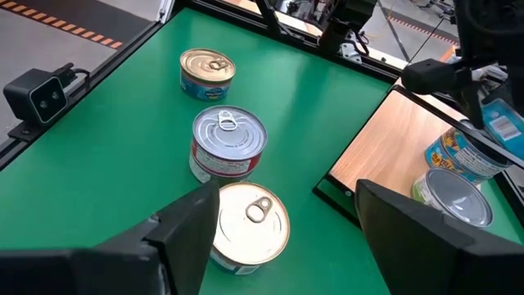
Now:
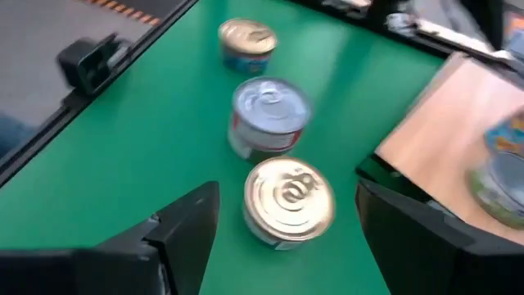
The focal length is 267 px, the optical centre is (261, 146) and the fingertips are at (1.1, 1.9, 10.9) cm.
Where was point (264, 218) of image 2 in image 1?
[225, 243]
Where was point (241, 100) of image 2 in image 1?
[200, 128]
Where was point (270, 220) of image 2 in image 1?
[231, 244]
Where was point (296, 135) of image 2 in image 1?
[254, 161]
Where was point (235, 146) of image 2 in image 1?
[196, 173]
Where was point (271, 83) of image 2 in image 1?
[228, 111]
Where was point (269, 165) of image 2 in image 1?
[228, 190]
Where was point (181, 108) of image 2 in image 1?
[141, 137]
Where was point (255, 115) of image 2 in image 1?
[214, 142]
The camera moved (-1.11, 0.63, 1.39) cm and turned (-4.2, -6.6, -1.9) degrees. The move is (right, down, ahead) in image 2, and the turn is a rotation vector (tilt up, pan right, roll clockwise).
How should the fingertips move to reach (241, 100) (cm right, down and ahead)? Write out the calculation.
Same point in image 1: (200, 128)
Lens distortion: small
Corrected for the turn = (200, 128) rotated by (4.2, 6.6, 1.9) degrees = (232, 107)
Parallax in x = 232 - 241 = -9 px, too small to triangulate
Estimated depth ≈ 28.5 cm
Right of the camera = (x - centre x) · depth / focal length = (241 - 261) · 28.5 / 267 = -2.1 cm
Down from the camera = (y - centre y) · depth / focal length = (100 - 146) · 28.5 / 267 = -4.9 cm
From the fingertips = (right, down, depth) - fingertips = (-2.1, -4.9, 28.5) - (1.1, 1.9, 10.9) = (-3.2, -6.8, 17.6) cm
Is that point where the fingertips would close? no
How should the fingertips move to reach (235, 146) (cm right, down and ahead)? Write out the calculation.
Same point in image 1: (196, 173)
Lens distortion: small
Corrected for the turn = (196, 173) rotated by (4.2, 6.6, 1.9) degrees = (228, 151)
Parallax in x = 228 - 235 = -7 px, too small to triangulate
Estimated depth ≈ 31.0 cm
Right of the camera = (x - centre x) · depth / focal length = (235 - 261) · 31.0 / 267 = -3.0 cm
Down from the camera = (y - centre y) · depth / focal length = (146 - 146) · 31.0 / 267 = 0.0 cm
From the fingertips = (right, down, depth) - fingertips = (-3.0, 0.0, 31.0) - (1.1, 1.9, 10.9) = (-4.1, -1.9, 20.1) cm
Is that point where the fingertips would close? no
